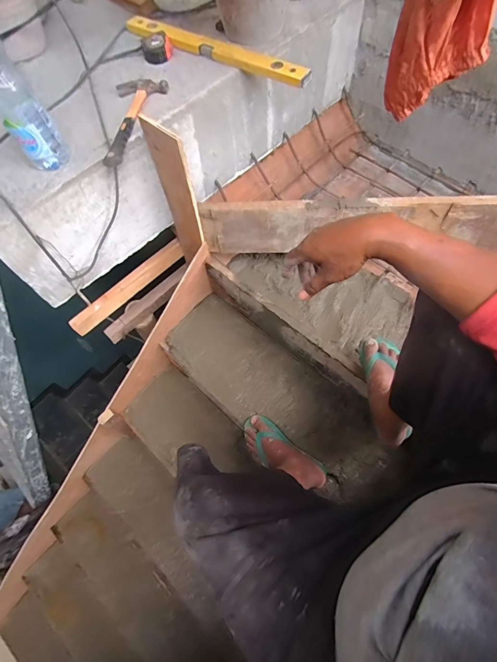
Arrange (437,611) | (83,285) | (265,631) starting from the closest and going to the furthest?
(437,611) < (265,631) < (83,285)

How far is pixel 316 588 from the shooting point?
42.6cm

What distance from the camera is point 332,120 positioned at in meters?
1.34

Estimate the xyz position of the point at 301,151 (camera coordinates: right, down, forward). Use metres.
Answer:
(0.204, -0.692, 1.355)

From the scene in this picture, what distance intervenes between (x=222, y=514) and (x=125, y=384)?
0.83 m

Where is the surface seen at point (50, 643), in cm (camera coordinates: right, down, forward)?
(-83.8, 132.0, 149.0)

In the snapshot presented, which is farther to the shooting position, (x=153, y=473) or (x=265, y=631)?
(x=153, y=473)

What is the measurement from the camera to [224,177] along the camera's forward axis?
1.14m

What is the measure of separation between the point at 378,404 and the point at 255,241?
1.856ft

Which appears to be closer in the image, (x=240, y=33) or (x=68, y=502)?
(x=240, y=33)

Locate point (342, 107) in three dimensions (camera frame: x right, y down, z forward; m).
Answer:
(0.355, -0.839, 1.325)

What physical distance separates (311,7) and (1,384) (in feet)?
4.73

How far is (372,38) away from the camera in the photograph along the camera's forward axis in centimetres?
113.1

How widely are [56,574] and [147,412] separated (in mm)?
895

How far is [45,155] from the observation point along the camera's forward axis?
0.74 m

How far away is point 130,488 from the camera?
51.71 inches

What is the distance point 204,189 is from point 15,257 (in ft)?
1.81

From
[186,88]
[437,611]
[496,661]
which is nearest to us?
[496,661]

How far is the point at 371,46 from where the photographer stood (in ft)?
3.78

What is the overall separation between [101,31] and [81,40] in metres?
0.06

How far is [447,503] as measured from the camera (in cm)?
36.3

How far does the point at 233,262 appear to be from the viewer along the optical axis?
1174 mm
